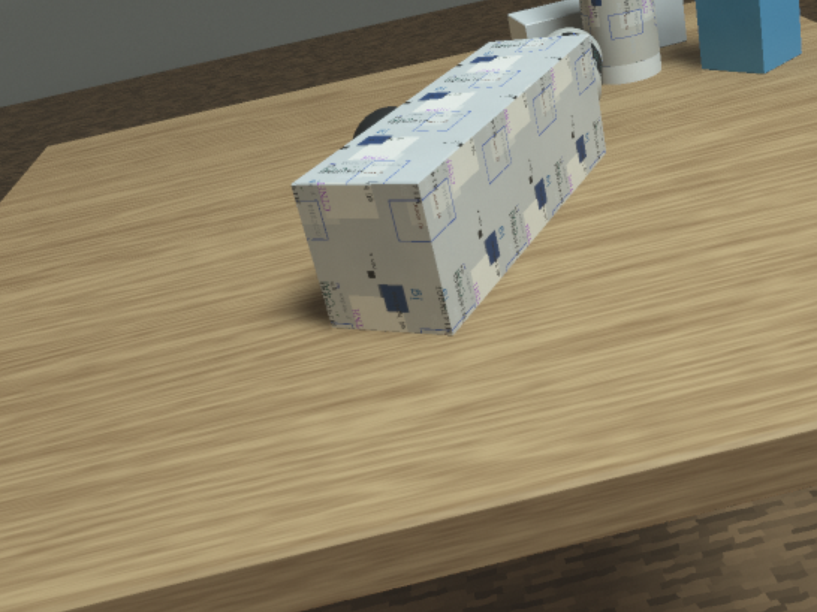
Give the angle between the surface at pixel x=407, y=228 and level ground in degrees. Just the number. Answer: 90
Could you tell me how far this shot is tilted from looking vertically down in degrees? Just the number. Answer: 64
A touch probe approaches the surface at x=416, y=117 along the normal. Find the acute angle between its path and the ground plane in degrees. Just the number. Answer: 90
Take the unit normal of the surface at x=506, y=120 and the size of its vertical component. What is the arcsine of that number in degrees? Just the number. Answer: 0
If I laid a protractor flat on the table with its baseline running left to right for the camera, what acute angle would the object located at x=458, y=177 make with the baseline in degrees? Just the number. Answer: 61
